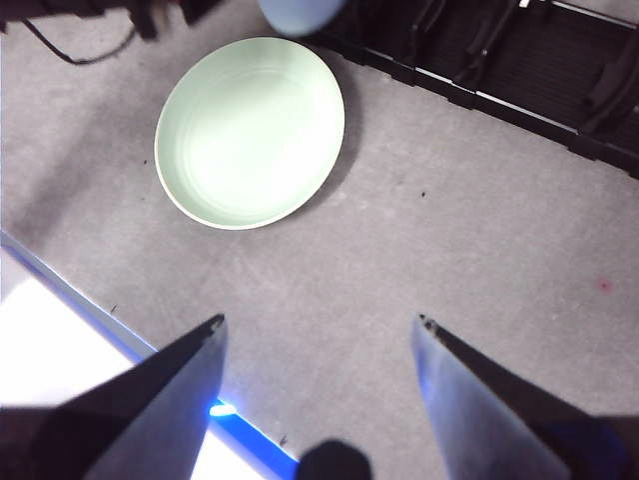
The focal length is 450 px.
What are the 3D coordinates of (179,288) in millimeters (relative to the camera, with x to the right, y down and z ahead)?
(-148, 50, 450)

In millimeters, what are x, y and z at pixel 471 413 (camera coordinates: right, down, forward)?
(31, 37, 96)

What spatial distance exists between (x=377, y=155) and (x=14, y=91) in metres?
0.474

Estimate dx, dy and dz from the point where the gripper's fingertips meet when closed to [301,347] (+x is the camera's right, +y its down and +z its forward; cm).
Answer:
(-2.4, 7.2, 27.2)

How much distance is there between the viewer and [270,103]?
18.42 inches

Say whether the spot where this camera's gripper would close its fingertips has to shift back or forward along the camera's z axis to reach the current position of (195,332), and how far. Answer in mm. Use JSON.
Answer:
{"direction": "back", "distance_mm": 20}

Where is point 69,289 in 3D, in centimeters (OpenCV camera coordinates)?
(-27.6, 5.5, 48.3)

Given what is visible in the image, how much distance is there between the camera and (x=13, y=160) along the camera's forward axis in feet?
1.773

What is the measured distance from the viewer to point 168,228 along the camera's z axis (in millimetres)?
468

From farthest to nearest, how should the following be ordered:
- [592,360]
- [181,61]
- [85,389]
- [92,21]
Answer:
1. [92,21]
2. [181,61]
3. [85,389]
4. [592,360]

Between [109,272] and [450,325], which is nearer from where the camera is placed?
[450,325]

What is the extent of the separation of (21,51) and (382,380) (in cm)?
60.3

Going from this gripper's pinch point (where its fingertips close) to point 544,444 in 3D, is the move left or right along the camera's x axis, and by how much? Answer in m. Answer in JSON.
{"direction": "right", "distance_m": 0.035}

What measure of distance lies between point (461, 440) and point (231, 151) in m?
0.411

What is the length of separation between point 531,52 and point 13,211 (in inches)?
22.59

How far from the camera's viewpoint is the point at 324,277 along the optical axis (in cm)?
41.5

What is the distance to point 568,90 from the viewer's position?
0.387 m

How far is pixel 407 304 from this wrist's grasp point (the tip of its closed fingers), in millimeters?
267

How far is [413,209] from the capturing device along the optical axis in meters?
0.406

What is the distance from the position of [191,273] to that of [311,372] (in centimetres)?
15.6

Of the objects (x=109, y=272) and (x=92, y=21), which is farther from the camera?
(x=92, y=21)

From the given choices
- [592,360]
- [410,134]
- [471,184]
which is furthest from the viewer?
[410,134]

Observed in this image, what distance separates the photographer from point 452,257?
0.388 m

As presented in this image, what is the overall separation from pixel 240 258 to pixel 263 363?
10.3cm

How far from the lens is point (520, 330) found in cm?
36.3

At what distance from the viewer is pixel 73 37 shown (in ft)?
1.838
